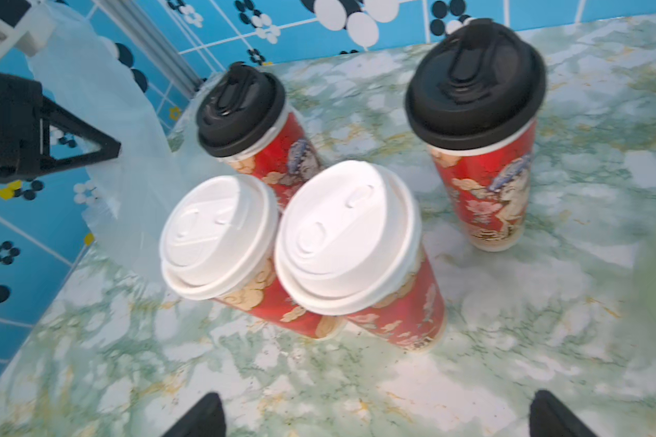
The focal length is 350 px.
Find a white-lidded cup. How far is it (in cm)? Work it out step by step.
Position in the image: (352, 264)
Opposite edges: (345, 317), (400, 179)
Size in pixels = √((400 − 345)² + (317 − 179)²) = 149 px
Actual size ≈ 7.8 cm
Depth = focal length × actual size / size in pixels = 350 × 7.8 / 149 = 18.3 cm
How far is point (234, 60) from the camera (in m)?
0.71
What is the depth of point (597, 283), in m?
0.29
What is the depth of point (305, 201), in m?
0.21
